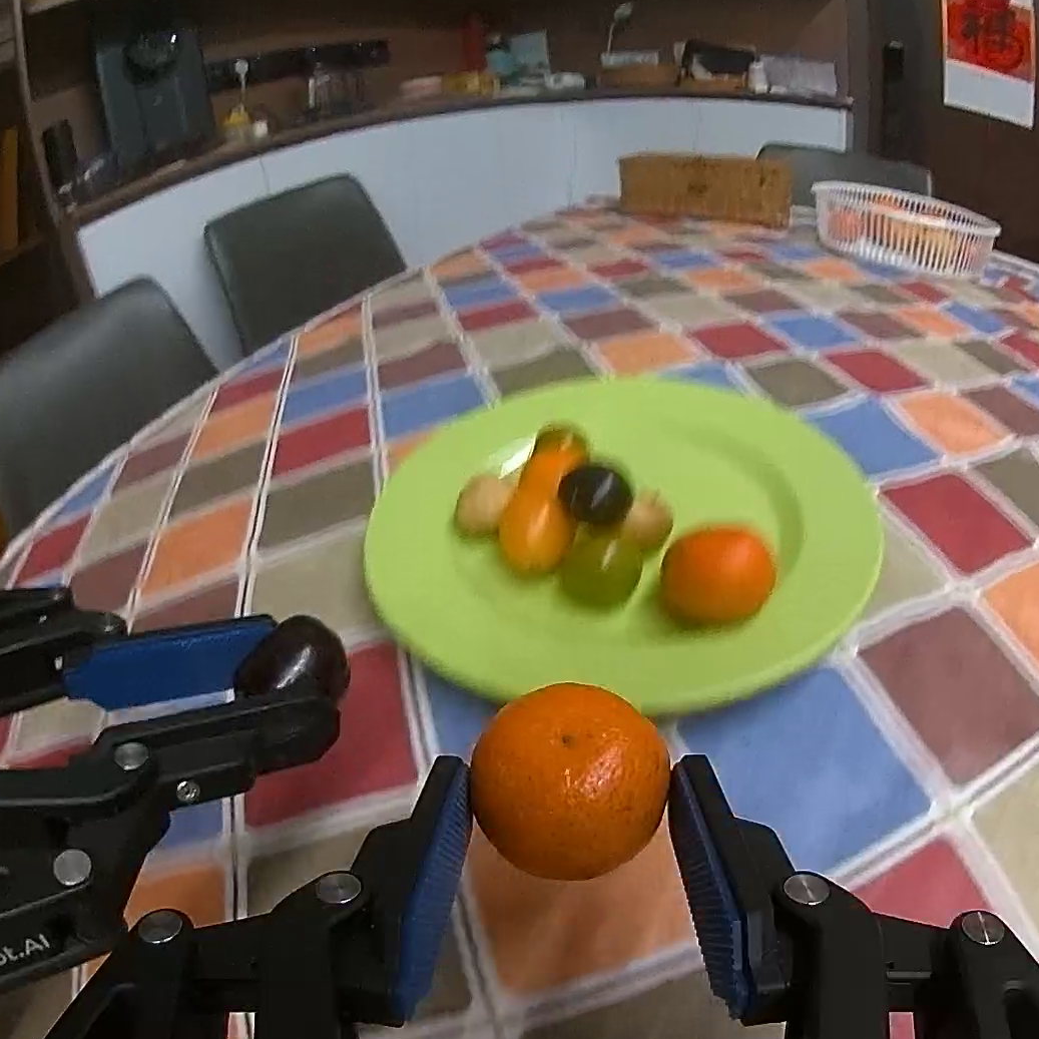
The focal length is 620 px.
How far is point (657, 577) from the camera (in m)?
0.242
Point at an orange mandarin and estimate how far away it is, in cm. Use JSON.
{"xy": [569, 780], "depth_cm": 10.4}
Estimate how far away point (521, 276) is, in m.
0.588
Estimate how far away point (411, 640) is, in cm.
21.0
